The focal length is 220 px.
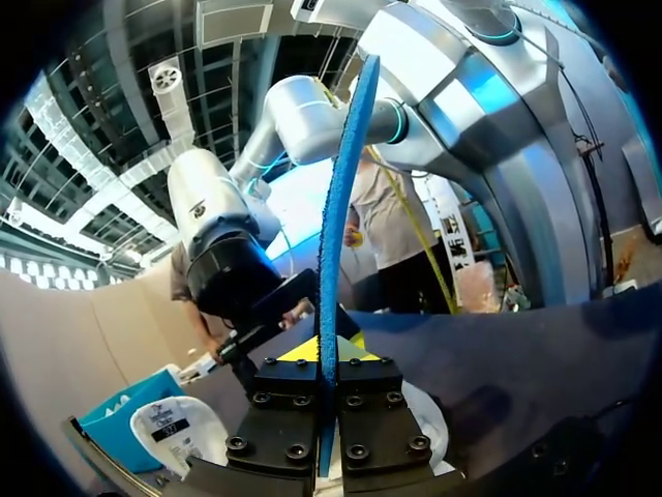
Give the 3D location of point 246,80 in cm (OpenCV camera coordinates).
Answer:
(-176.8, -370.9, 334.6)

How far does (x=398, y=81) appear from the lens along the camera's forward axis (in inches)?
12.81

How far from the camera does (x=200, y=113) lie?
11.530 ft

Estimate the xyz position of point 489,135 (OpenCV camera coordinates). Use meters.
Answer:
(0.303, -0.223, 0.284)

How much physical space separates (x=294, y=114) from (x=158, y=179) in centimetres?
583.5

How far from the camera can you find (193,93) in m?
2.982

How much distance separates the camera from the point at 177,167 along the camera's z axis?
25.1cm

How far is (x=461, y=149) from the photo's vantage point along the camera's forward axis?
1.216ft

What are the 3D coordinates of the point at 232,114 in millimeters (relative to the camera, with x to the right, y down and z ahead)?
(-2308, -3307, 4070)

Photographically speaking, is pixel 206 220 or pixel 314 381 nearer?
pixel 314 381

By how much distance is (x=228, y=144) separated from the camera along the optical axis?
4868mm

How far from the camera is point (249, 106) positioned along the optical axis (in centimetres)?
399.9

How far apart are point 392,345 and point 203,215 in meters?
0.365

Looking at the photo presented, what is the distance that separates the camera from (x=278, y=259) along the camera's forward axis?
2.036 m

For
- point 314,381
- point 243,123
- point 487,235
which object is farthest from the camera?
point 243,123

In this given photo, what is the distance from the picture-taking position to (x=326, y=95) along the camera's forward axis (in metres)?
0.356

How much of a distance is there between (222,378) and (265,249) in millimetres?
592

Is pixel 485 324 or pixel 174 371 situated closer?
pixel 485 324

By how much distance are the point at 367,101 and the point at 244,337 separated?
0.701 ft

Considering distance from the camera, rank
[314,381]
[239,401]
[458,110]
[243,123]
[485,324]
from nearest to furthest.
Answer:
[314,381] < [485,324] < [458,110] < [239,401] < [243,123]

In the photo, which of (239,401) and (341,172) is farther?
(239,401)

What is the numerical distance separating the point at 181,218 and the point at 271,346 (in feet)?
2.365

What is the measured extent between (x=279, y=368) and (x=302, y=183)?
1969 millimetres
